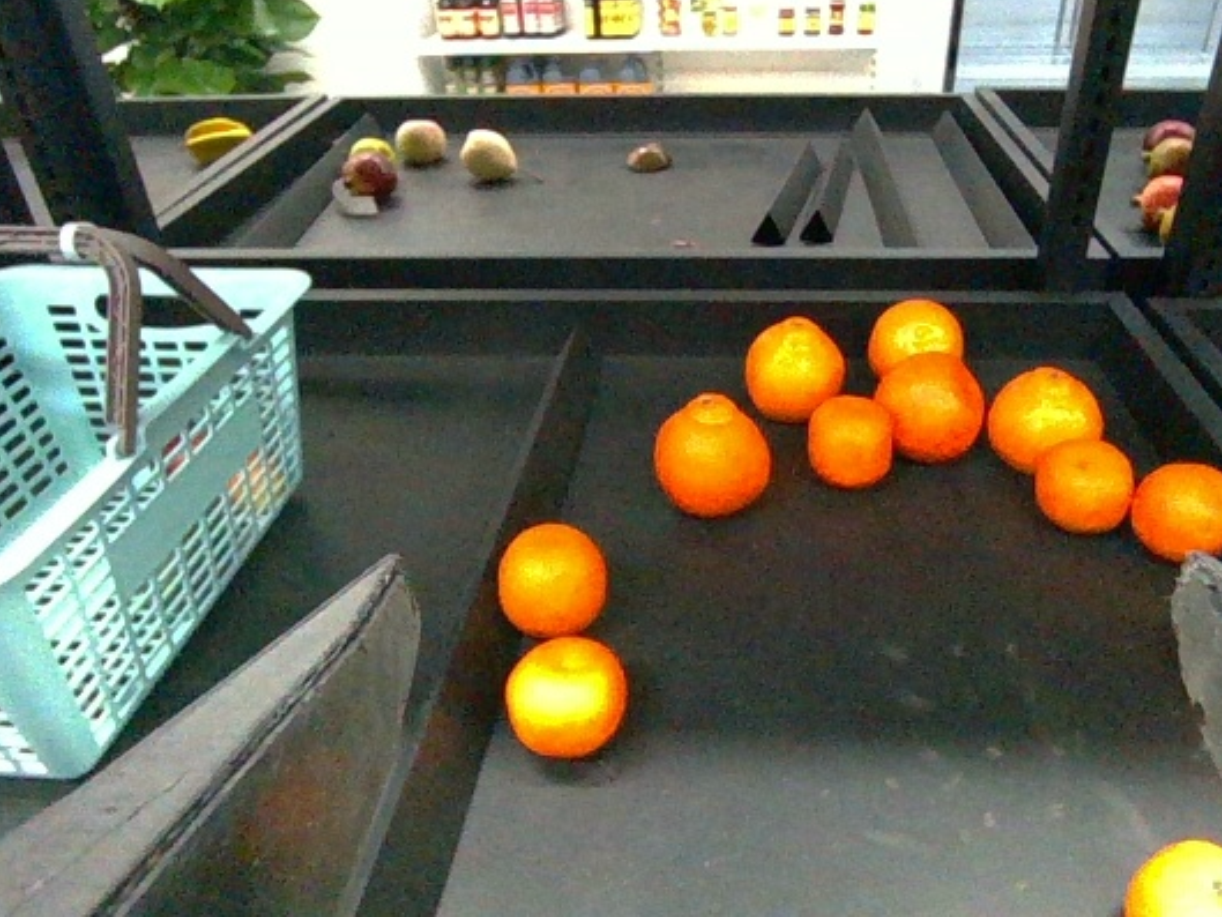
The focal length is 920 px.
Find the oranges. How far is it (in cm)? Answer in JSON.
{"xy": [712, 458], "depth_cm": 74.4}
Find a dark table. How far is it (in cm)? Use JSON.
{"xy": [885, 735], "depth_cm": 58.9}
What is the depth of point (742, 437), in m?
0.756
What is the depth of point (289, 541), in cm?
74.4
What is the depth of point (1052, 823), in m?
0.532
